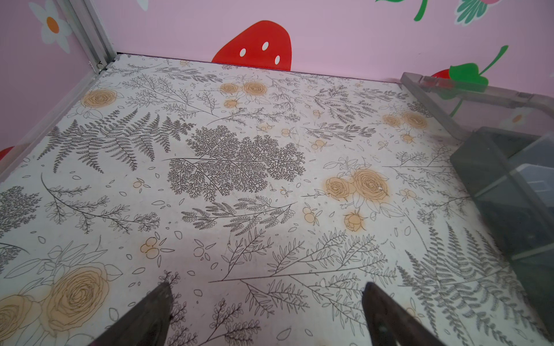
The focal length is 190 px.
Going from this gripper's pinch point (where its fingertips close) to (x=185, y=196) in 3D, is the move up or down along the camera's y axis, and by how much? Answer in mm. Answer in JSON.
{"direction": "up", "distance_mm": 37}

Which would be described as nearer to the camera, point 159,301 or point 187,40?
point 159,301

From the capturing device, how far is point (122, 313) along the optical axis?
137 mm

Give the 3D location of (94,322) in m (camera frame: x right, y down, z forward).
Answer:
(-0.120, 0.090, 0.133)

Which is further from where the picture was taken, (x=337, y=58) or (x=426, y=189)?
(x=337, y=58)

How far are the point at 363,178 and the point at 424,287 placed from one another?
0.366 ft

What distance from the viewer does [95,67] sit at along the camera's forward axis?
0.357m

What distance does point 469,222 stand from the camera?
211 millimetres

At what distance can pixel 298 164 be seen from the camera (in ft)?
0.763

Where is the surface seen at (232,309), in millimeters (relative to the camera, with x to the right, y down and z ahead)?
(-28, 89, 145)

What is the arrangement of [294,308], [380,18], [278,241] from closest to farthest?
[294,308] → [278,241] → [380,18]

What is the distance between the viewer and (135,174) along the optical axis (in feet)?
0.665

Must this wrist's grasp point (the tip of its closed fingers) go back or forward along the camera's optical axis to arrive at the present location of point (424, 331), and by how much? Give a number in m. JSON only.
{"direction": "back", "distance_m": 0.030}

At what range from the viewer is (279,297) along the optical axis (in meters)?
0.153

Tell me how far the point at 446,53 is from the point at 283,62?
315 mm

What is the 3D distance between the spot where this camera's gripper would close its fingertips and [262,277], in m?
0.070

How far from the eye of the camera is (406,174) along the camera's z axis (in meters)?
0.242

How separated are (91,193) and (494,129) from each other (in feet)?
1.437

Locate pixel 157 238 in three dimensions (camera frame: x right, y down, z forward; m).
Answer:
(-0.098, 0.046, 0.169)

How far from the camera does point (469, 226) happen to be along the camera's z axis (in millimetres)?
207

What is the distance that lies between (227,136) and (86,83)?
0.307 m

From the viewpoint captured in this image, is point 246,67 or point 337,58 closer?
point 246,67

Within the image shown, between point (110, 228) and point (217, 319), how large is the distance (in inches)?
4.68

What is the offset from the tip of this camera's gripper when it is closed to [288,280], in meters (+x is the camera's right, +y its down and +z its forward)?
(0.017, 0.026, 0.066)

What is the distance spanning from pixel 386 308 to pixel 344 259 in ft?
0.342

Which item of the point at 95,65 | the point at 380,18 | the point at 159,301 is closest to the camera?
the point at 159,301

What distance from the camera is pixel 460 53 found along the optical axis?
376 millimetres
